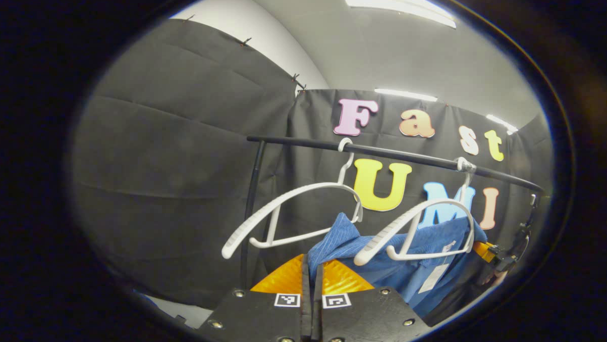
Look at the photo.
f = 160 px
### Who is nearer to the camera, pixel 279,84 or the blue corduroy garment at 388,262?
the blue corduroy garment at 388,262

### How long would a straight line from the black rail at 388,152 to the blue corduroy garment at 388,262 be?
approximately 19.9 cm

### Which is at less depth: pixel 303,127 or the black rail at 388,152?
the black rail at 388,152

### Which object has the greater depth, pixel 298,103 or pixel 393,171?
pixel 298,103

### Which one is more in the foreground, pixel 267,77 or pixel 192,201?
pixel 192,201

